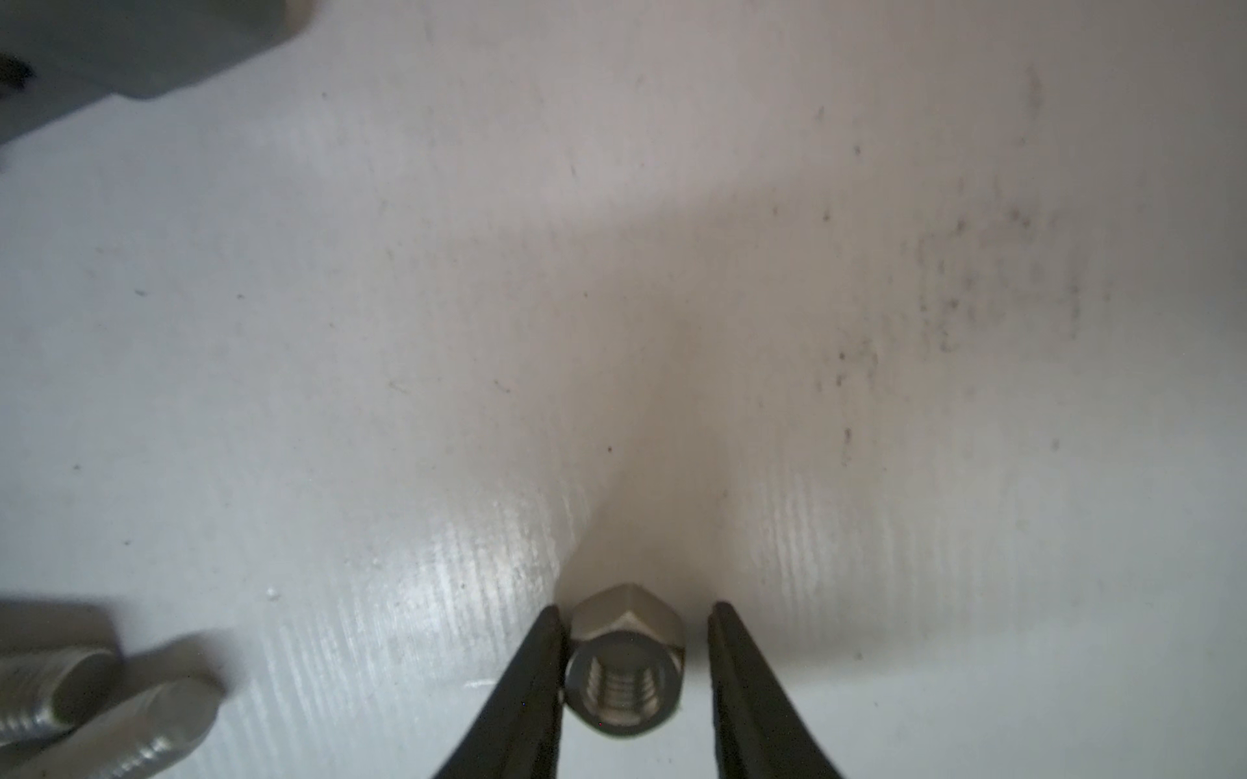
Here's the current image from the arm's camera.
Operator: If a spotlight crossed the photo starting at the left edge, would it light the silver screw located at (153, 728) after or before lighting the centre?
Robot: Before.
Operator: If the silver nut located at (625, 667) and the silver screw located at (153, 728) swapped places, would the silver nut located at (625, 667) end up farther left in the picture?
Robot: Yes.
